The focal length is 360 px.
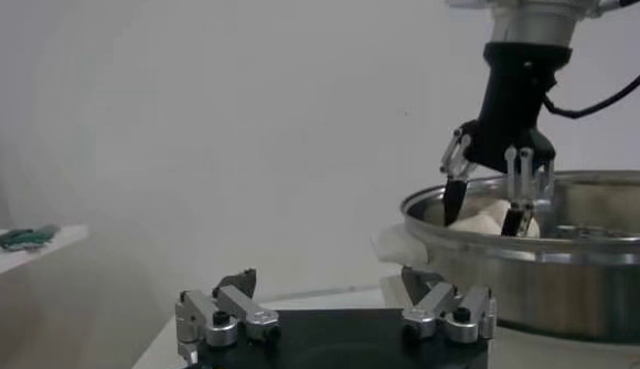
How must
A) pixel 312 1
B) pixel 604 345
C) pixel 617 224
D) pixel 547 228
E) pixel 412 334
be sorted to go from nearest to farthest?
pixel 412 334 → pixel 604 345 → pixel 617 224 → pixel 547 228 → pixel 312 1

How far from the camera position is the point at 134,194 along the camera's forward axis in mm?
687

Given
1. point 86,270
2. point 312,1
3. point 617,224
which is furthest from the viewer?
point 86,270

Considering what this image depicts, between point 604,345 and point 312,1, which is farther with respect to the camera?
point 312,1

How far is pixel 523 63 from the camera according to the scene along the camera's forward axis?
0.306m

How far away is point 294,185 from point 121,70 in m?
0.377

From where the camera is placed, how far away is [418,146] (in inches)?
26.40

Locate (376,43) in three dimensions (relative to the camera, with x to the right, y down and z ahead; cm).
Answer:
(10.0, -24.7, 64.3)

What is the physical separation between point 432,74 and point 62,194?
0.734 m

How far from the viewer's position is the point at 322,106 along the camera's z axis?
2.167ft

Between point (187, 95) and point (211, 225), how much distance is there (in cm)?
24.8

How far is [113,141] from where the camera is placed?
0.672 m

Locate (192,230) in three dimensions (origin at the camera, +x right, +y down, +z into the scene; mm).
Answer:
(-249, 89, 698)

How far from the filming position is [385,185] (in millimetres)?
683

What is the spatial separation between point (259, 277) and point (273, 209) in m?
0.142

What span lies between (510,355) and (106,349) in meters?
0.783

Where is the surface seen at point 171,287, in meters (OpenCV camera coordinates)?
(-0.299, 0.208, 0.717)

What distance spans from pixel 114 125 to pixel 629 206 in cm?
79.3

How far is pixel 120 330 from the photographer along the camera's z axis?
732 mm

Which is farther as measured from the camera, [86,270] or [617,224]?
[86,270]

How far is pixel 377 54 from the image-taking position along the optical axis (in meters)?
0.646

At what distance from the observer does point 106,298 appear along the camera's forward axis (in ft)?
2.366
